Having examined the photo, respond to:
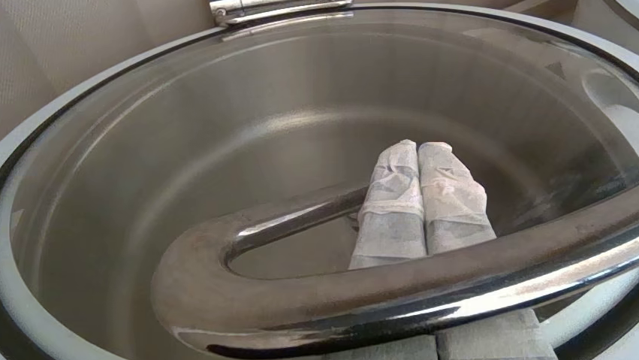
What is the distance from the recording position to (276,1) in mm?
385

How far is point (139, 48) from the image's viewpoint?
41.1 cm

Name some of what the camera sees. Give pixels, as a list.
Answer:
- steel loop handle [479, 272]

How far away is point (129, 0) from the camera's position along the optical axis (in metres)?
0.388

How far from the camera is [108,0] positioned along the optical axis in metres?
0.382

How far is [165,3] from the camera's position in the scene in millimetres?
400

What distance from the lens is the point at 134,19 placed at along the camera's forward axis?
397 mm

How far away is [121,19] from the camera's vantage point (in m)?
0.393

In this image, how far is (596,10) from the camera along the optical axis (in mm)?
401
